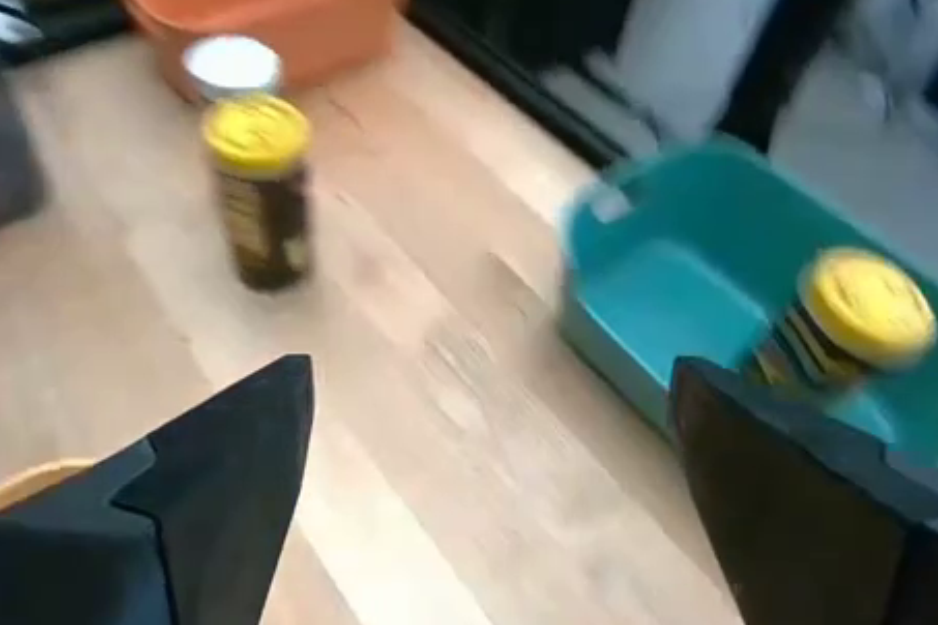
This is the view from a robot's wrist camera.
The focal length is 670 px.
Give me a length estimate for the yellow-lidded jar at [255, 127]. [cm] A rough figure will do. Approximately 11 cm
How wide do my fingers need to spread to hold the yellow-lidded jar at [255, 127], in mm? Approximately 46 mm
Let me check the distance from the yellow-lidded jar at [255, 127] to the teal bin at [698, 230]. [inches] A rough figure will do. Approximately 11 in
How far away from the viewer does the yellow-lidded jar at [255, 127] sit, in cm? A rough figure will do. Approximately 33 cm
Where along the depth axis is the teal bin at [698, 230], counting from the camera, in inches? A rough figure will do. Approximately 16 in
